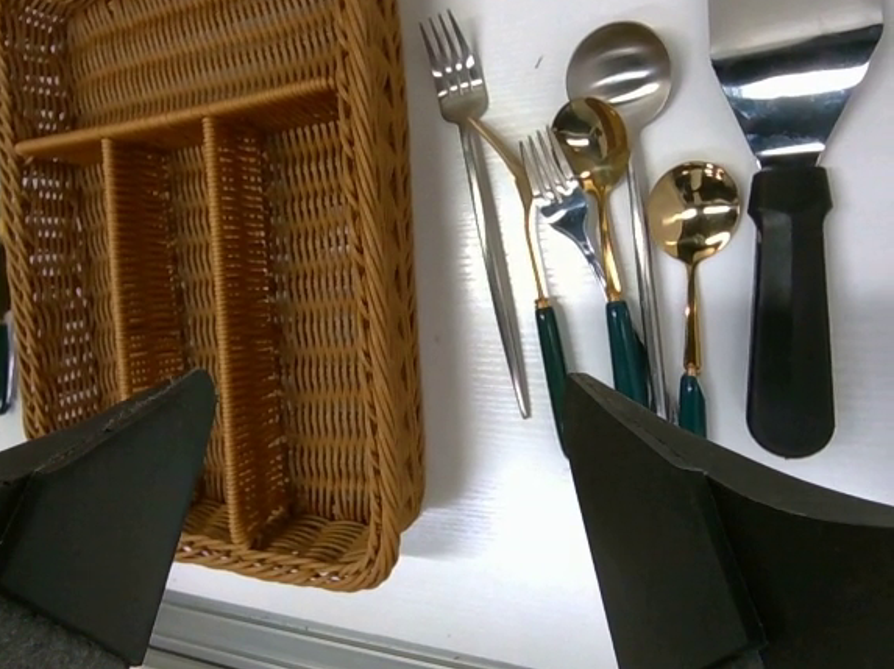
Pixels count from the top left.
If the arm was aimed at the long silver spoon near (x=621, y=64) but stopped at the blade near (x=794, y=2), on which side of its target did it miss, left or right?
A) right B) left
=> A)
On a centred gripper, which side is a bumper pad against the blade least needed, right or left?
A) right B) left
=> B)
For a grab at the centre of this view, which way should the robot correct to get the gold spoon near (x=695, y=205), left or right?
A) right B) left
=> A)
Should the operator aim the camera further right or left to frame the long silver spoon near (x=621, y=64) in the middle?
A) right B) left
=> A)
